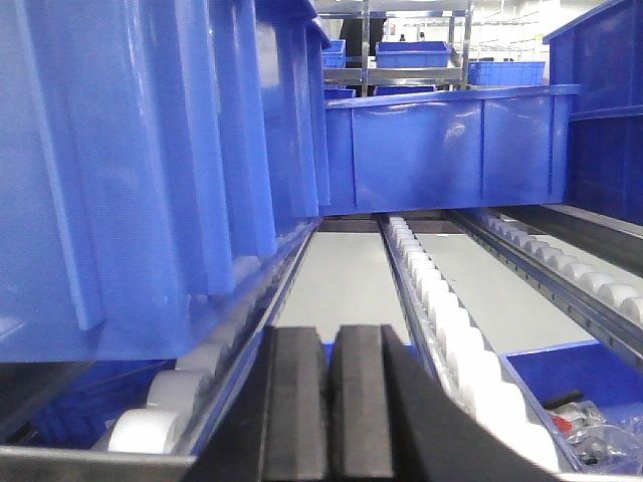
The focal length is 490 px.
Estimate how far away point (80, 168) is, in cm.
19.2
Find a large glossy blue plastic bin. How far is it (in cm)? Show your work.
Position in the image: (472, 148)
Opposite edges: (447, 91), (453, 207)
Apparent span = sqrt((453 - 447)^2 + (207 - 91)^2) = 116 px
Actual span ≈ 17.3 cm
Depth = focal length * actual span / apparent span = 490 * 17.3 / 116 = 73.1 cm
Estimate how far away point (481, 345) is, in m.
0.302
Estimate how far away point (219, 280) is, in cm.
22.5
